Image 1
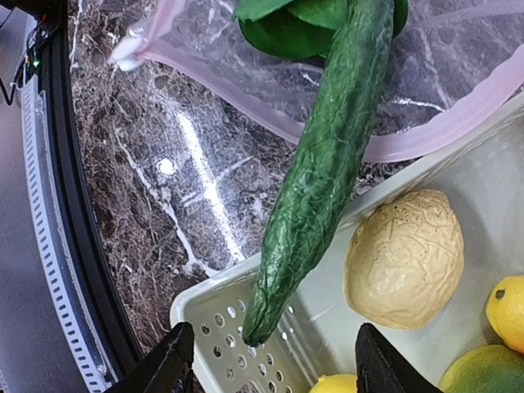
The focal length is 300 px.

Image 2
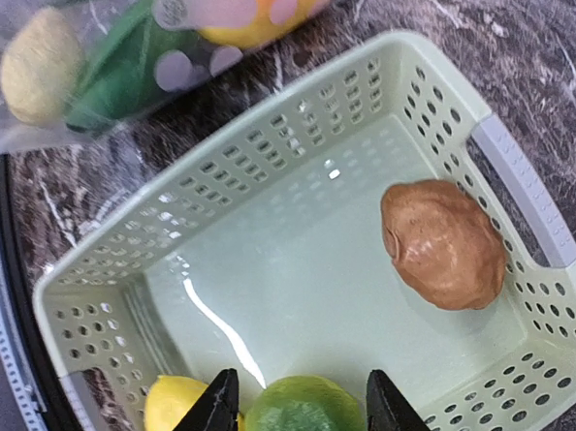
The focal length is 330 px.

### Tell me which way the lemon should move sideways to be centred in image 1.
Left.

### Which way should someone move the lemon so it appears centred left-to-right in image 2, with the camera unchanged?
Right.

